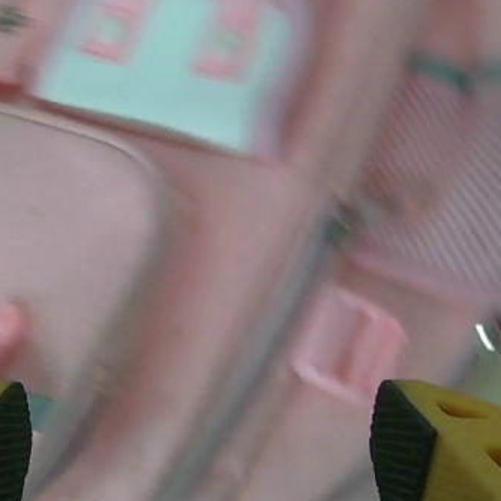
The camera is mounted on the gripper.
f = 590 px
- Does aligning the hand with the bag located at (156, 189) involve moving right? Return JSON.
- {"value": false}
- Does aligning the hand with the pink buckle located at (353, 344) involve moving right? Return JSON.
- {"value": true}
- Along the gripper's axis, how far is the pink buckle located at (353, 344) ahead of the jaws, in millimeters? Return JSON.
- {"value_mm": 89}
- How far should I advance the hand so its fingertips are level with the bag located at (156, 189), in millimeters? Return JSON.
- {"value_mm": 111}
